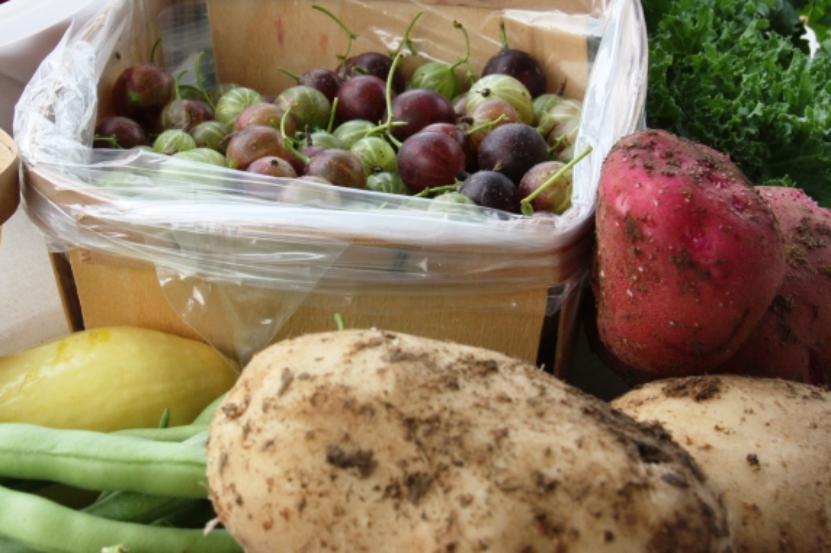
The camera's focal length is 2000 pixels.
closest to lens, the pile of gooseberry located at x=371, y=129 or the green bean located at x=3, y=504: green bean
closest to lens, the yellow squash located at x=93, y=382 or point x=272, y=485: point x=272, y=485
closest to lens, the clear plastic liner or point x=730, y=21: clear plastic liner
closest to lens, the wooden berry basket located at x=304, y=41 or point x=770, y=405: point x=770, y=405
spatial distance the clear plastic liner located at x=310, y=224 to the wooden berry basket located at x=304, y=41 (centimetres): 13.7
estimated depth of point x=560, y=84 (centimetres): 54.4
